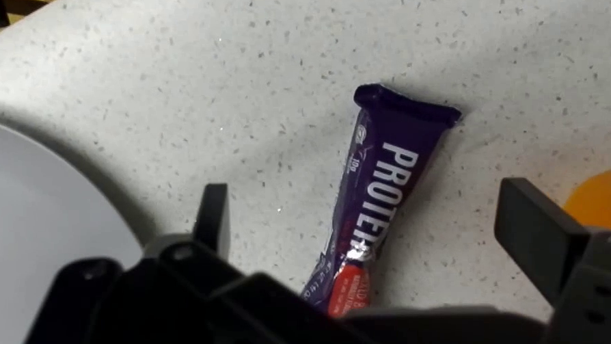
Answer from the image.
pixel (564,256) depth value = 128 mm.
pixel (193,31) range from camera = 246 mm.
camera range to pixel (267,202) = 267 mm.
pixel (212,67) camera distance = 251 mm.
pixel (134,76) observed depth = 253 mm.
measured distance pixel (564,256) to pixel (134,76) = 209 mm.
